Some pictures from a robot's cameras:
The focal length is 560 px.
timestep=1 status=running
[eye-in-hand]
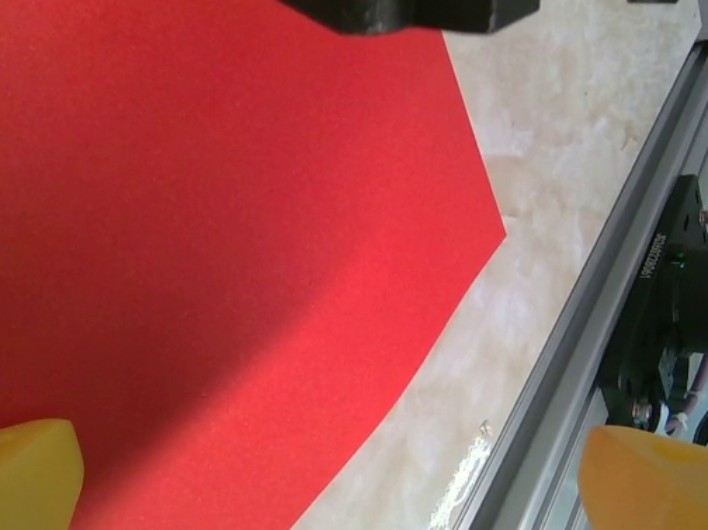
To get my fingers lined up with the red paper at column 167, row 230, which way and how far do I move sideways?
3 centimeters to the left

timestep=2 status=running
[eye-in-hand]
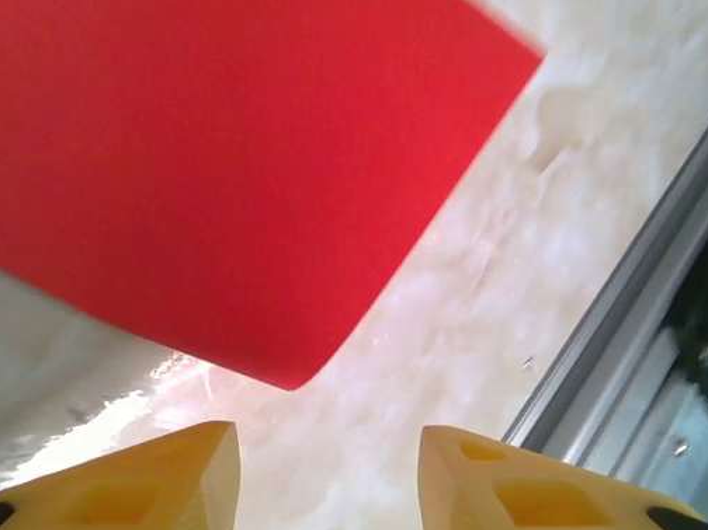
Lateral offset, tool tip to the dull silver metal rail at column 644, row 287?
15 centimeters to the right

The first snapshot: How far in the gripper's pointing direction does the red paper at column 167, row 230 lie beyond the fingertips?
3 centimeters

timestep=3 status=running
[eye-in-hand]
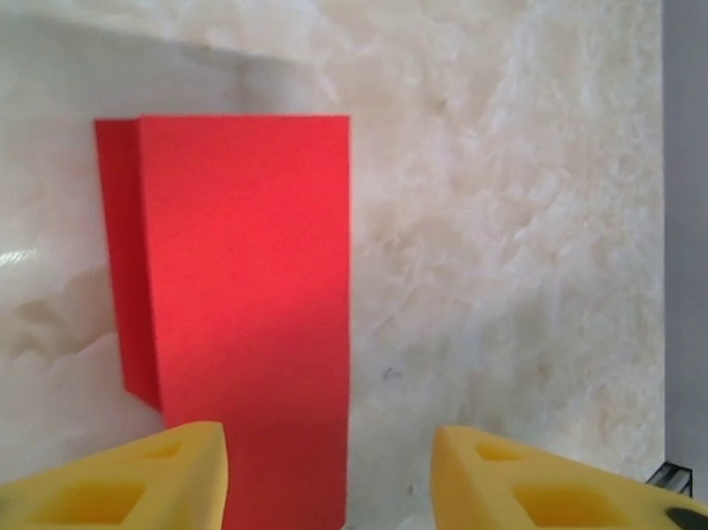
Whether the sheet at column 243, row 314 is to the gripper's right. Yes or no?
No

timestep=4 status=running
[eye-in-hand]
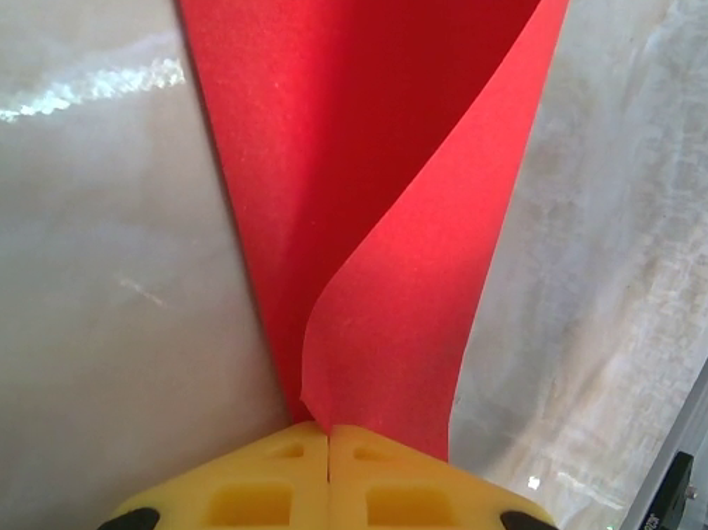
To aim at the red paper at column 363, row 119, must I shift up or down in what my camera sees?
Up

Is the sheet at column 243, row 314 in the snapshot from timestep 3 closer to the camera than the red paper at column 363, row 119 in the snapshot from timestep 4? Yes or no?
No

